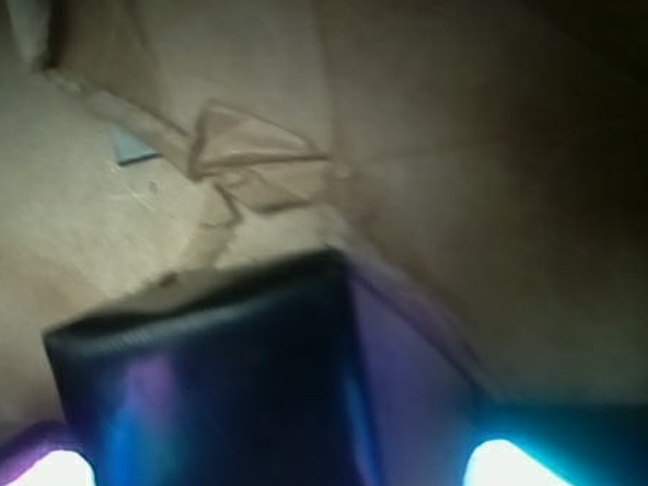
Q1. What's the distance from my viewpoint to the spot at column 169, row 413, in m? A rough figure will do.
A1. 0.06

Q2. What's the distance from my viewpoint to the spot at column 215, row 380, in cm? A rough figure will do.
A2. 6

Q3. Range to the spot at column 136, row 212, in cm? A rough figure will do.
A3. 8

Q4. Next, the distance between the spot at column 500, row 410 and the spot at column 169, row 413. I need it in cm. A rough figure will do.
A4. 6

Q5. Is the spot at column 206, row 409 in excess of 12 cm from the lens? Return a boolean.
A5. False

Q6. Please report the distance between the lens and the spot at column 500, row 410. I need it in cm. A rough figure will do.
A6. 8

